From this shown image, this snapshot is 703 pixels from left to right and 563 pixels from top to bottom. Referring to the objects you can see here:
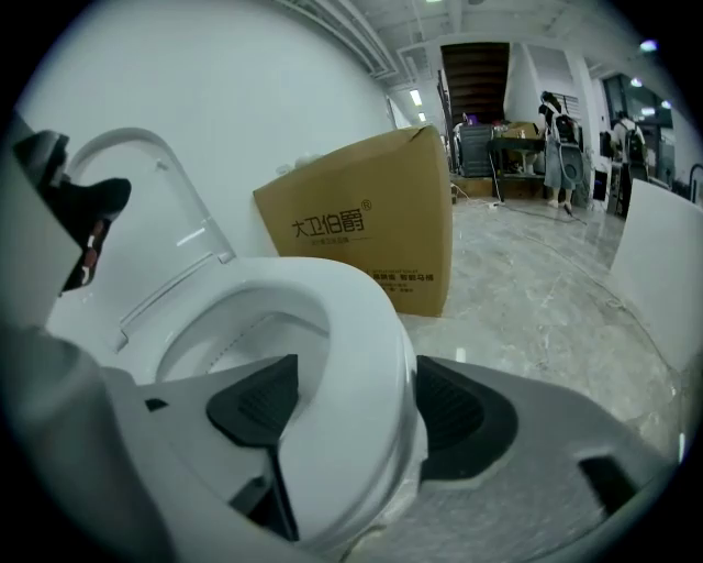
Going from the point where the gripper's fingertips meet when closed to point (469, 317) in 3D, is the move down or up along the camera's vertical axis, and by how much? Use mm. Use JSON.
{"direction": "down", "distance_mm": 111}

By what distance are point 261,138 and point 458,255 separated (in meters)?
1.342

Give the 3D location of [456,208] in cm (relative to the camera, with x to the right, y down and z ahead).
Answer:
(128.5, -85.0, 180.3)

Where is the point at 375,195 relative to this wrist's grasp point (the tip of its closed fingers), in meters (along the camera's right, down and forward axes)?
(0.069, -0.292, 0.352)

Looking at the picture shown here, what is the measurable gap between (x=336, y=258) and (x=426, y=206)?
0.390 meters

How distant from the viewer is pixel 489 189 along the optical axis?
6.419 feet

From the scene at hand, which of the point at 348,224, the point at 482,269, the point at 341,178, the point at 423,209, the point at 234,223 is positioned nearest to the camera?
the point at 423,209

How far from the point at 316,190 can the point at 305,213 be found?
4.35 inches

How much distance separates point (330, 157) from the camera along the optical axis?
1.475 ft

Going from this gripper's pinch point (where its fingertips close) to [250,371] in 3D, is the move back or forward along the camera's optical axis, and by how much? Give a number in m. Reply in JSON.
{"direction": "back", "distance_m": 0.046}

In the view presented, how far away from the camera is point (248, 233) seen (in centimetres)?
70.5

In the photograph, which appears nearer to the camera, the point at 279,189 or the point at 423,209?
the point at 423,209

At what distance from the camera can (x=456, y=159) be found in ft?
9.267

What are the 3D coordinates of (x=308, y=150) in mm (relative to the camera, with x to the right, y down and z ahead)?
(-320, -878, 970)

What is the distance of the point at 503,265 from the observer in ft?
2.440

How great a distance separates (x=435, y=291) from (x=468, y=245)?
0.728 meters

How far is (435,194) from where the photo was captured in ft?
1.285

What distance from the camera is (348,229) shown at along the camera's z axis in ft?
1.848

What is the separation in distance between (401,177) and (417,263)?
272 mm

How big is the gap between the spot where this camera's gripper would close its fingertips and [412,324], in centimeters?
59.1

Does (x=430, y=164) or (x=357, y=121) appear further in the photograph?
(x=357, y=121)

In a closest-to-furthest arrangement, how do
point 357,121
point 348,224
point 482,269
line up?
1. point 348,224
2. point 482,269
3. point 357,121

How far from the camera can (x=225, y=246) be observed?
15.46 inches

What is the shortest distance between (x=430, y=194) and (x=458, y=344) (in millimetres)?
497

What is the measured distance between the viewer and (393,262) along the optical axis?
0.563 metres

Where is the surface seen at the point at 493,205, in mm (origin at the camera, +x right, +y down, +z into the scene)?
(1760, -895, 1624)
